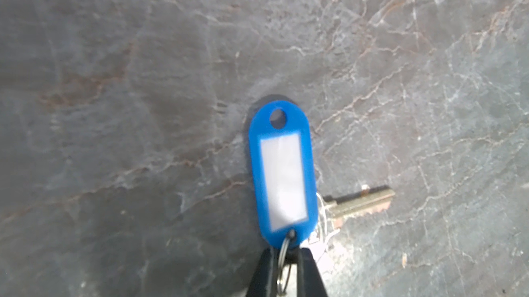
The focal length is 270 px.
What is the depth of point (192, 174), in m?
0.086
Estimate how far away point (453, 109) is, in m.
0.124
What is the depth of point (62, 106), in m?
0.073
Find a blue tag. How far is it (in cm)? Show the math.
Location: (281, 143)
Endpoints: (253, 177), (313, 170)
Size in pixels = sqrt((313 - 253)**2 + (177 - 170)**2) = 60 px
True size ~ 2.2 cm
Depth = focal length * true size / size in pixels = 270 * 2.2 / 60 = 9.9 cm
